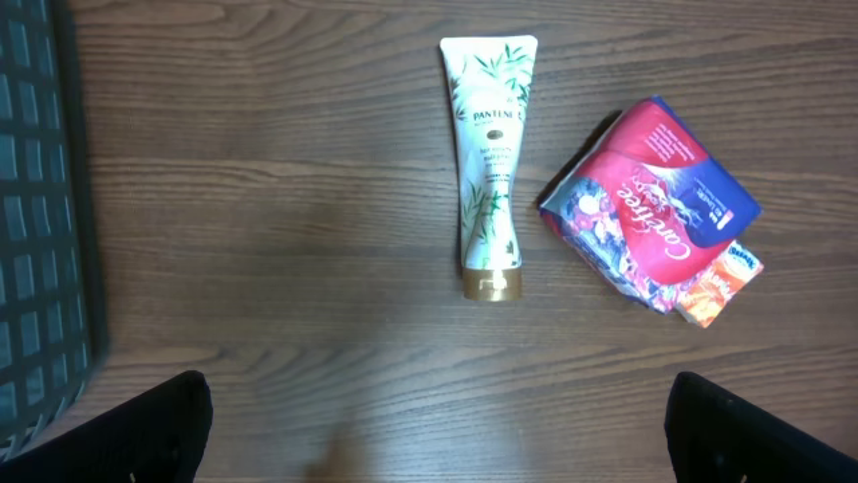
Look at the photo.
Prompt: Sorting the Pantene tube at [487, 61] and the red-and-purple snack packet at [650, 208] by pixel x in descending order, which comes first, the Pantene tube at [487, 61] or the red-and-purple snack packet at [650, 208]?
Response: the red-and-purple snack packet

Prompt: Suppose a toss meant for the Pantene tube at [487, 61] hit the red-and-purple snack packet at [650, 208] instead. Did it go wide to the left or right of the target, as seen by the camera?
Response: right

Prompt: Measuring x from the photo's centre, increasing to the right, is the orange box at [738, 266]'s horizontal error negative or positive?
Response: positive

